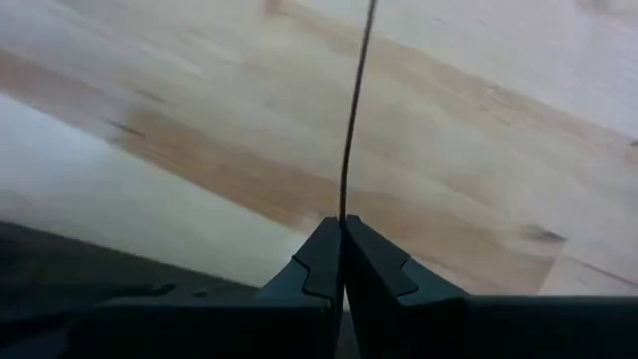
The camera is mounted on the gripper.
would 10 centimeters of forward travel leave the gripper short of the ziptie @ [355, 110]
No

Which way in the onboard image, up or down, gets the tool pointing at the ziptie @ [355, 110]?
Up

